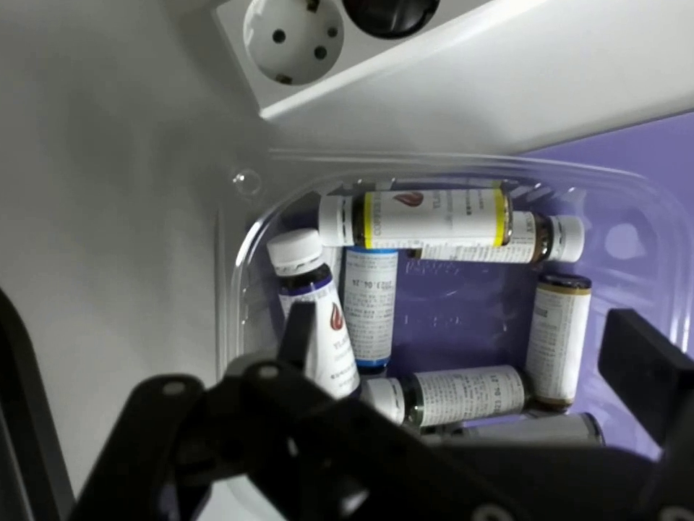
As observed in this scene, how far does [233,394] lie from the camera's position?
11.5 centimetres

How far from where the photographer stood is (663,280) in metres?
0.256

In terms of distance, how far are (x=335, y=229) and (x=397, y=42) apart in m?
0.078

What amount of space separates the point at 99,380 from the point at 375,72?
0.207 metres

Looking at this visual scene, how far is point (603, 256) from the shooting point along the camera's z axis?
0.255m

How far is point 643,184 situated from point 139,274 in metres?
0.250

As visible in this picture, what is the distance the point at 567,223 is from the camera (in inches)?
9.28

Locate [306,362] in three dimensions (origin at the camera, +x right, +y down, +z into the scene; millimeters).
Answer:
(-10, 25, 130)

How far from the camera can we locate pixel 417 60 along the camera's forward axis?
24.4 cm

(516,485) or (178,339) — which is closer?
(516,485)

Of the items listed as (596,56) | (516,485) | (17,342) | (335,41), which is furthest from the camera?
(17,342)

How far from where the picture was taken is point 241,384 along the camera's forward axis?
0.112 metres

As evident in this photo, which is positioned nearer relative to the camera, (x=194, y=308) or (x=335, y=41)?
(x=335, y=41)

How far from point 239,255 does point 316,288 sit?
0.205ft

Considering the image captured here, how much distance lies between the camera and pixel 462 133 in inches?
9.93

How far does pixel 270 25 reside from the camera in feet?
0.739

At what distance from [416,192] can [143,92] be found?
5.57 inches

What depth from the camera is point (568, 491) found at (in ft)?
0.275

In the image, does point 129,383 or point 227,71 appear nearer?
point 227,71

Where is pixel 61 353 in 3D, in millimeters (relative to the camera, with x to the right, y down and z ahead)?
(-145, 47, 275)

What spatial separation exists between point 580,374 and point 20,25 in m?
0.319

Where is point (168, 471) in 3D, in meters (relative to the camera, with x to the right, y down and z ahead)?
(-0.029, 0.034, 0.086)

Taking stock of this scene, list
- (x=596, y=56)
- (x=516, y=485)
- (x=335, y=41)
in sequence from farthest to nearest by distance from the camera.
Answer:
(x=596, y=56)
(x=335, y=41)
(x=516, y=485)
